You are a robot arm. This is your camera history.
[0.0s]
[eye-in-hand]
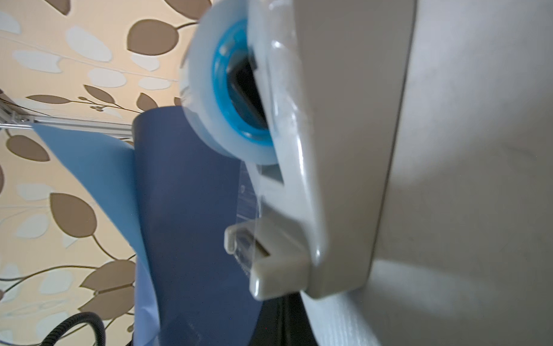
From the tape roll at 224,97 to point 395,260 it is 7.6 cm.
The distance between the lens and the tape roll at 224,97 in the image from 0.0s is 5.8 cm.
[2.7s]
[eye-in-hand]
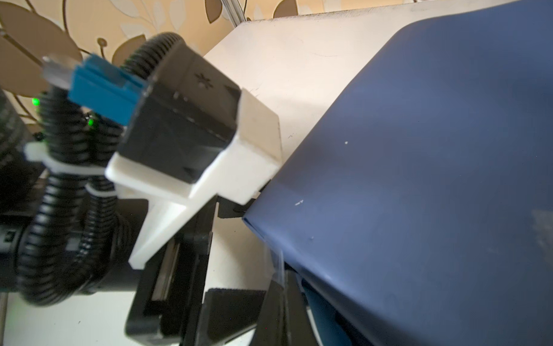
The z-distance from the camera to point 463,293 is 7.0 cm.
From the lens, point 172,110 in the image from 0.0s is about 12.3 cm away.
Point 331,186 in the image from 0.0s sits 6.0 cm from the camera.
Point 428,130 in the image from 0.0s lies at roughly 5.9 cm from the camera.
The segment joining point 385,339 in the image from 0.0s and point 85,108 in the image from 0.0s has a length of 82.0 cm.
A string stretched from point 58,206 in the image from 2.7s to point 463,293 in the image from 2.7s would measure 14.3 cm.
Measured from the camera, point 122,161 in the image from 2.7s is 6.5 cm away.
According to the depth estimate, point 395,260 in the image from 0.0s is 7.0 cm from the camera.
